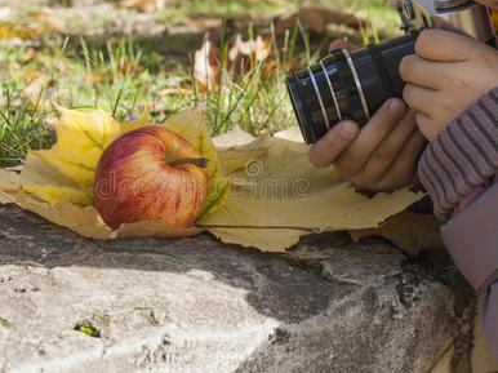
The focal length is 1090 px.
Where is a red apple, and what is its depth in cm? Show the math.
Position in the image: (150, 178)
Edges: (94, 183), (207, 174)
Size in pixels = √((207 − 94)² + (183 − 174)²) = 113 px
Actual size ≈ 6.8 cm
Depth = focal length × actual size ÷ size in pixels = 1090 × 6.8 ÷ 113 = 65.6 cm
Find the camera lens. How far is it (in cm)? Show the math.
Position in the image: (347, 85)
Edges: (297, 115), (414, 44)
Size in pixels = √((414 − 297)² + (115 − 44)²) = 137 px
Actual size ≈ 8.9 cm
Depth = focal length × actual size ÷ size in pixels = 1090 × 8.9 ÷ 137 = 70.8 cm
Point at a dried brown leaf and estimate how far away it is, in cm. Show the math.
Position in the image: (318, 20)
Edges: (276, 22), (361, 20)
Size in pixels = √((361 − 276)² + (22 − 20)²) = 85 px
Actual size ≈ 9.7 cm
Depth = focal length × actual size ÷ size in pixels = 1090 × 9.7 ÷ 85 = 124.4 cm
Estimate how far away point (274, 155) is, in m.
0.778
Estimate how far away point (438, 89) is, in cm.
66.8
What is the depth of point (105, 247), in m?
0.653
